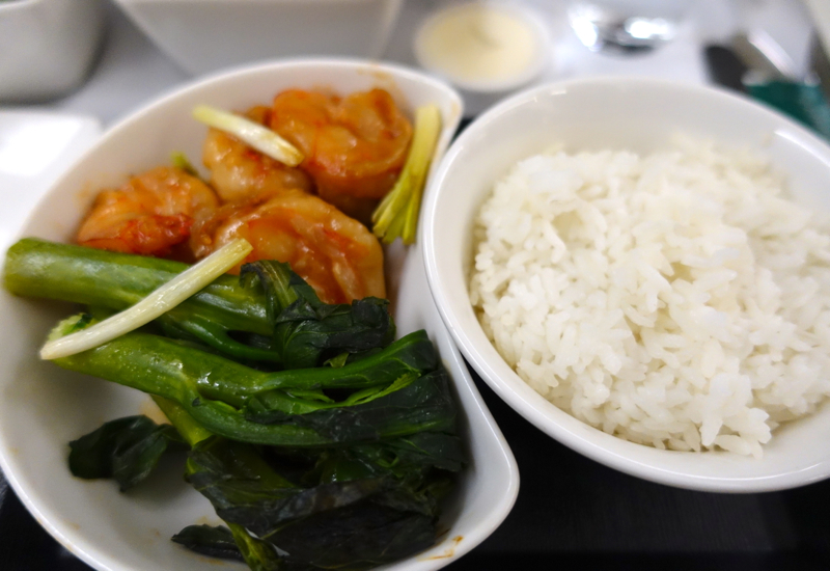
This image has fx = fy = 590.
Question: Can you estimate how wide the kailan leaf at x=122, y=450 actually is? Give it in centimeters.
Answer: 1.5 centimeters

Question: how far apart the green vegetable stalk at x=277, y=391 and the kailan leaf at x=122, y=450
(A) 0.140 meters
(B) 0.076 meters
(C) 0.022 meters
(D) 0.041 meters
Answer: (D) 0.041 meters

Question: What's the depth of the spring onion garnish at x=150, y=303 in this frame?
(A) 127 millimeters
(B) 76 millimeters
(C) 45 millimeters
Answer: (A) 127 millimeters

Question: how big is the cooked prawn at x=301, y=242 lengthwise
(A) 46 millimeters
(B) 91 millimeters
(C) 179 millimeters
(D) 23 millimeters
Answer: (A) 46 millimeters

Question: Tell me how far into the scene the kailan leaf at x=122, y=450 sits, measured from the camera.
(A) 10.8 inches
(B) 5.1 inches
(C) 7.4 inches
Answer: (B) 5.1 inches

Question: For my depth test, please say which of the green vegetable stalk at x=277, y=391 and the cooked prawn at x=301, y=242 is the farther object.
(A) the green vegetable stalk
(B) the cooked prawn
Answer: (B) the cooked prawn

